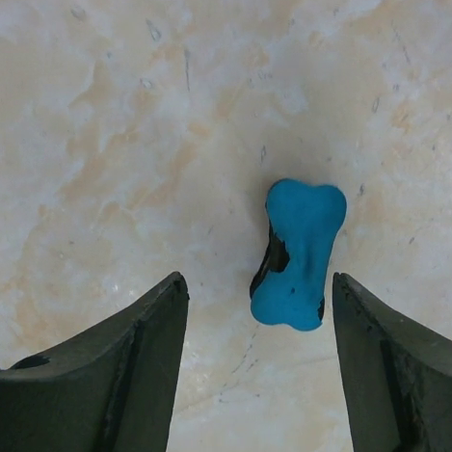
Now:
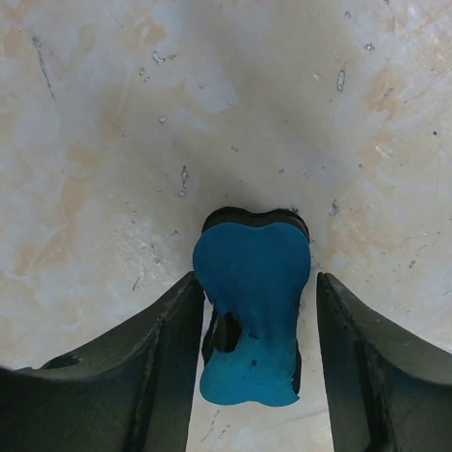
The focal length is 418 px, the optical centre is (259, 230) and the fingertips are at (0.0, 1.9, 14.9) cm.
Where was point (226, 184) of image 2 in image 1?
[291, 163]
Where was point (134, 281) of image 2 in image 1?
[211, 226]
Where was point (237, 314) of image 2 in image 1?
[288, 246]
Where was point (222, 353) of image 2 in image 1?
[274, 273]
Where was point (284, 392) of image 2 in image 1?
[311, 318]
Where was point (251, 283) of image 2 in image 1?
[302, 224]
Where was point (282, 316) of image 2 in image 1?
[320, 251]
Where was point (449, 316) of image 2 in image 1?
[436, 287]
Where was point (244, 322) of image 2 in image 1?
[292, 253]
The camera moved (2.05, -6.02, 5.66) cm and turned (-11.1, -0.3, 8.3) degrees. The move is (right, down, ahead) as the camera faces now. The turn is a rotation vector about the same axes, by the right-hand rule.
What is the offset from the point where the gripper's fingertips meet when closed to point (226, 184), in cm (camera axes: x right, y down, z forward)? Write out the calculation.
Same point in image 1: (291, 163)
Lens distortion: small
Without the rotation = (291, 163) rotated by (11.1, 0.3, -8.3) degrees = (278, 72)
Disparity in y = 72 - 184 = -112 px
Pixels from centre = 72 - 230 = -158 px
Depth = (focal length * move down - pixels from centre * move ahead) / disparity = (418 * (-6.02) - (-158) * 5.66) / (-112) = (-2516.36 - (-894.28)) / (-112) = -1622.08 / (-112) = 14.5 cm
Right of the camera = (x - centre x) * depth / focal length = (226 - 259) * 14.5 / 418 = -1.1 cm
Down from the camera = (y - centre y) * depth / focal length = (184 - 230) * 14.5 / 418 = -1.6 cm
Offset = (right, down, depth) - fingertips = (-1.1, -1.6, 14.5) - (0.0, 1.9, 14.9) = (-1.1, -3.5, -0.4) cm
Would closing now pinch that exact spot? no
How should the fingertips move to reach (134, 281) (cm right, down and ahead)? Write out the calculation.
Same point in image 1: (211, 226)
Lens distortion: small
Without the rotation = (211, 226) rotated by (11.1, 0.3, -8.3) degrees = (206, 151)
Disparity in y = 151 - 281 = -130 px
Pixels from centre = 151 - 230 = -79 px
Depth = (focal length * move down - pixels from centre * move ahead) / disparity = (418 * (-6.02) - (-79) * 5.66) / (-130) = (-2516.36 - (-447.14)) / (-130) = -2069.22 / (-130) = 15.9 cm
Right of the camera = (x - centre x) * depth / focal length = (134 - 259) * 15.9 / 418 = -4.8 cm
Down from the camera = (y - centre y) * depth / focal length = (281 - 230) * 15.9 / 418 = 1.9 cm
Offset = (right, down, depth) - fingertips = (-4.8, 1.9, 15.9) - (0.0, 1.9, 14.9) = (-4.8, 0.0, 1.0) cm
Would closing now pinch that exact spot? maybe
